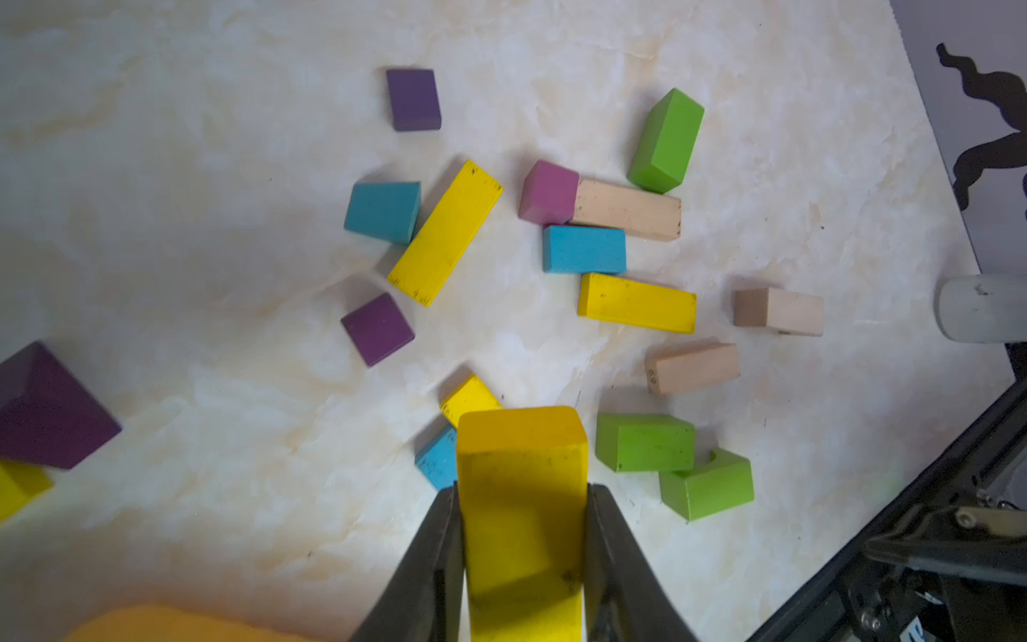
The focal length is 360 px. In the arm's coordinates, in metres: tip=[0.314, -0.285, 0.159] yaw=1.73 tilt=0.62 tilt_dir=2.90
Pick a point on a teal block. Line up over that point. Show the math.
Teal block: pixel (384, 212)
Spot straight below the gripper: (518, 510)
Gap right in the picture: about -0.047 m
Gap up in the picture: about 0.113 m
Picture right, in the arm's axes = (cos(yaw), sin(yaw)) = (cos(1.73), sin(1.73)) = (-0.159, 0.987)
Picture up, in the arm's axes = (-sin(yaw), cos(yaw)) = (-0.987, -0.159)
Move = gap right * picture right + gap up * picture up = -0.047 * (-0.159, 0.987) + 0.113 * (-0.987, -0.159) = (-0.104, -0.064) m
Goal = tip + move = (0.314, -0.285) + (-0.104, -0.064) = (0.210, -0.349) m
Length of the move = sqrt((-0.104)^2 + (-0.064)^2) = 0.122 m
Lined up already (within 0.02 m)? 0.122 >= 0.02, so no
